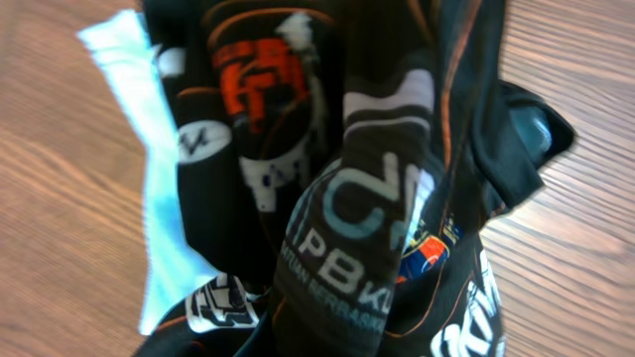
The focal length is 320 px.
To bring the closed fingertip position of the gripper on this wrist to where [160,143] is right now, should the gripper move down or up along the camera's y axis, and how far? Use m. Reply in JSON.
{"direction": "up", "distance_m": 0.061}

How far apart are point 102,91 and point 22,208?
5.09 inches

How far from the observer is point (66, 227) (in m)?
0.269

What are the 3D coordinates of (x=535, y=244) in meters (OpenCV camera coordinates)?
(0.140, 0.042, 0.207)

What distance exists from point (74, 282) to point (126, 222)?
0.076 meters

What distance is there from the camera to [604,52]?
0.628ft

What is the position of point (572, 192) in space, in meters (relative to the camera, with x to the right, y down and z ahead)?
(0.160, 0.008, 0.201)

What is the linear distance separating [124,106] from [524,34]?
0.938 ft

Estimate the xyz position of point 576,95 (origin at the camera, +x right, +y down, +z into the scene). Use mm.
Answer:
(158, -51, 196)

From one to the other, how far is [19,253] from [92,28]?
20.4 cm

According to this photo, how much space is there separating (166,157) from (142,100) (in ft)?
0.154

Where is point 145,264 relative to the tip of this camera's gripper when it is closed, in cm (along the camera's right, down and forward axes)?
(-13.8, 3.5, 16.2)

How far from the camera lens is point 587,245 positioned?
0.662 feet

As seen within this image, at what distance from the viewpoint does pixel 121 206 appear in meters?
0.257

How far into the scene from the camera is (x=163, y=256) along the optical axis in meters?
0.252

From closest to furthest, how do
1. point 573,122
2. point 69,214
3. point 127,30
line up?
point 573,122, point 127,30, point 69,214

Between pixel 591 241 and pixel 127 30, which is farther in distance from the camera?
pixel 127 30

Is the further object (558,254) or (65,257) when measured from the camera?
(65,257)

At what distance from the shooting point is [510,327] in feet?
0.700

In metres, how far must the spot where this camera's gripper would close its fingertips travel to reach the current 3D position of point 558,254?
0.190

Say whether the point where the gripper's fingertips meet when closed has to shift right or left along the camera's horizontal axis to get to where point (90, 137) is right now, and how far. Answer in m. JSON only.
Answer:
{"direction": "left", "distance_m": 0.183}

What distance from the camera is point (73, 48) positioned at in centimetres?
25.4

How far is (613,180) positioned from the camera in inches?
7.72

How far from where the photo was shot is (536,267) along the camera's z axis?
0.682 ft

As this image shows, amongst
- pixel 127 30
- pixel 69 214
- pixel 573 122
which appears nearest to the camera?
pixel 573 122

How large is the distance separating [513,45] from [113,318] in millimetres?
362

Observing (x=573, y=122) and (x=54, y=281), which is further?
(x=54, y=281)
